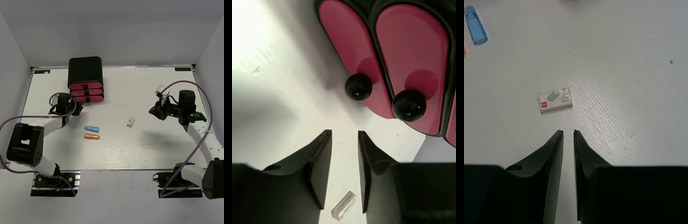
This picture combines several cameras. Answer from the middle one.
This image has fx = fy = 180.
(1) Where is the small white block at (343, 205) left-right relative to the gripper fingers, and how far in centimeters? No need to be exact.
Solution: 1 cm to the left.
